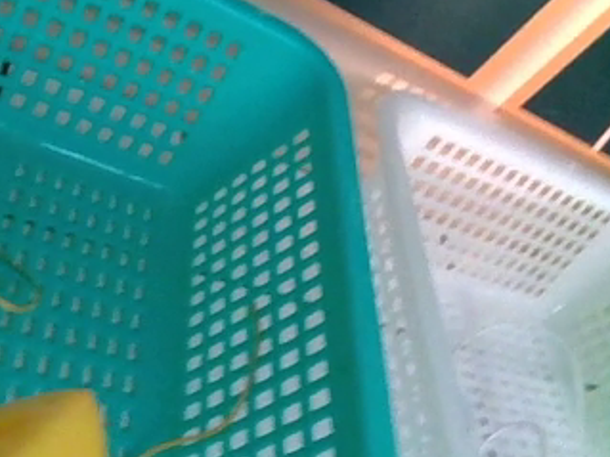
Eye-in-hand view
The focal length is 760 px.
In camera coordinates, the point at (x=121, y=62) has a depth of 35 cm.
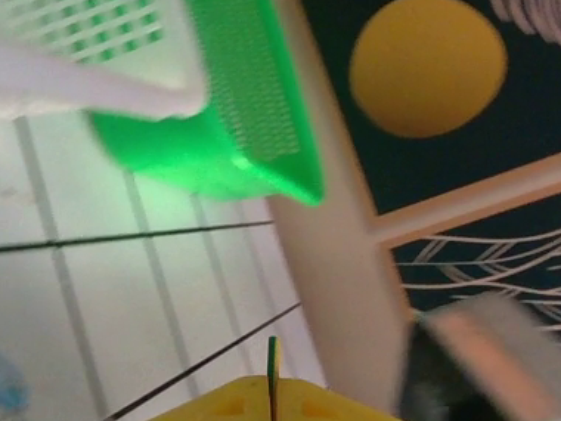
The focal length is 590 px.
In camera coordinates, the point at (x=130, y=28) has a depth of 31 cm.
